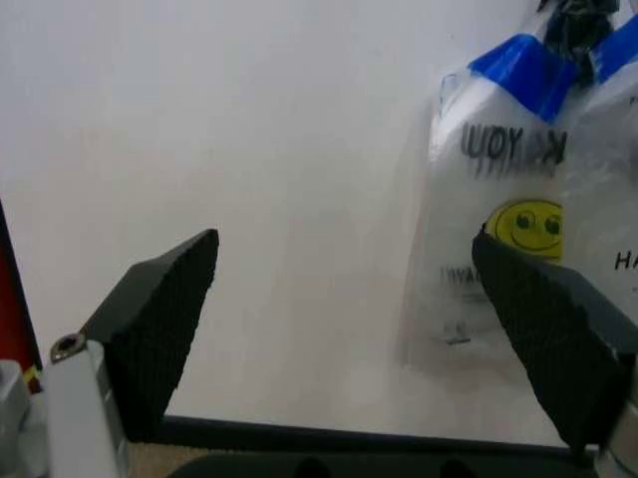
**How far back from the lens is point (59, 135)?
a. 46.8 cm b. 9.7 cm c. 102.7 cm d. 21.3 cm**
a

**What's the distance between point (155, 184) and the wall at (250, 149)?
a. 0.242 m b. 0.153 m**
b

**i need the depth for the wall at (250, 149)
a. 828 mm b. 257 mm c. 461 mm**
c

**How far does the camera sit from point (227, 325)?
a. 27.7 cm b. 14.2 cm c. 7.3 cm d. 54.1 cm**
d

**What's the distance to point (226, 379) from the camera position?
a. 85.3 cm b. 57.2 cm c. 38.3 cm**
b

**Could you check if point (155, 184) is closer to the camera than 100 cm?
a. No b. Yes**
b

